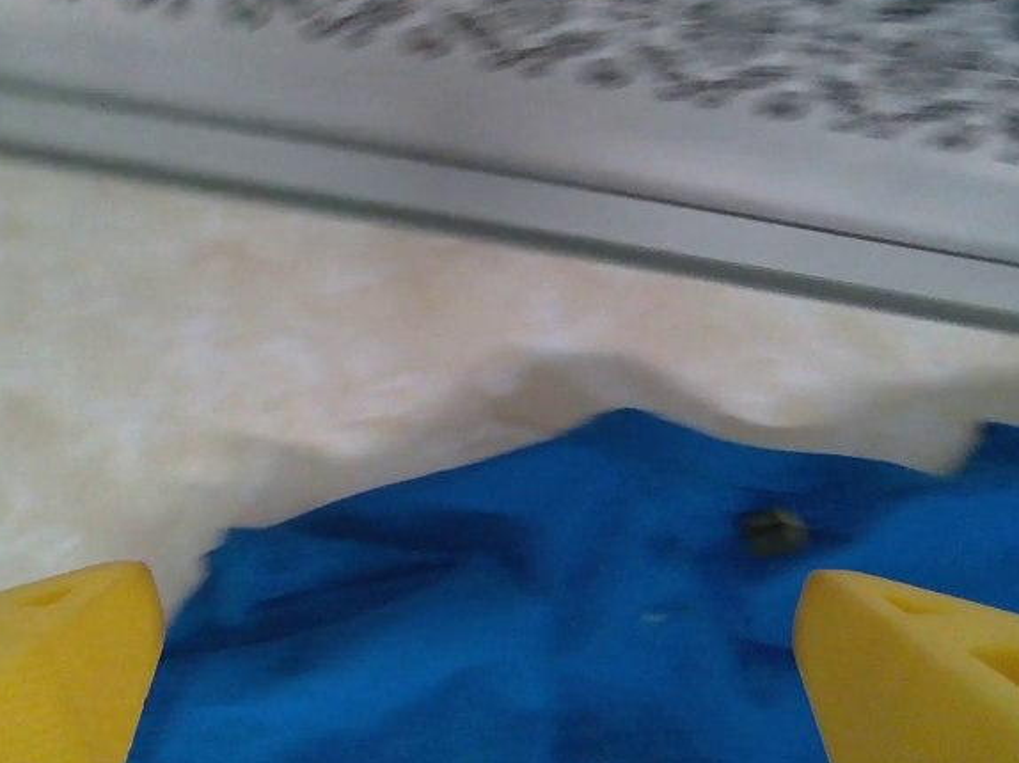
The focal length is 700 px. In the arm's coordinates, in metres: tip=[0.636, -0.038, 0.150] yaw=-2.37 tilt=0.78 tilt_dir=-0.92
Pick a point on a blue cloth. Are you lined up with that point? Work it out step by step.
Blue cloth: at (625, 591)
Where the gripper would land if lowered straight down: (431, 588)
Offset right in the picture ≈ 0.058 m
Offset up in the picture ≈ -0.001 m
Picture right, in the arm's axes = (cos(yaw), sin(yaw)) = (cos(-2.37), sin(-2.37)) = (-0.717, -0.697)
Picture up, in the arm's axes = (-sin(yaw), cos(yaw)) = (0.697, -0.717)
Move = offset right × picture right + offset up × picture up = 0.058 × (-0.717, -0.697) + (-0.001) × (0.697, -0.717) = (-0.042, -0.040) m
New position = tip + move = (0.636, -0.038) + (-0.042, -0.040) = (0.594, -0.078) m
Distance to move = √((-0.042)² + (-0.040)²) = 0.058 m
Lined up (within 0.02 m)? 0.058 ≥ 0.02, so no
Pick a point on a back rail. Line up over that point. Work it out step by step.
Back rail: at (483, 219)
Where the gripper would land if lowered straight down: (431, 588)
Offset right in the picture ≈ 0.018 m
Offset up in the picture ≈ 0.128 m
Picture right, in the arm's axes = (cos(yaw), sin(yaw)) = (cos(-2.37), sin(-2.37)) = (-0.717, -0.697)
Picture up, in the arm's axes = (-sin(yaw), cos(yaw)) = (0.697, -0.717)
Move = offset right × picture right + offset up × picture up = 0.018 × (-0.717, -0.697) + 0.128 × (0.697, -0.717) = (0.076, -0.104) m
New position = tip + move = (0.636, -0.038) + (0.076, -0.104) = (0.712, -0.142) m
Distance to move = √(0.076² + (-0.104)²) = 0.129 m
Lined up before moving (within 0.02 m)? 0.129 ≥ 0.02, so no
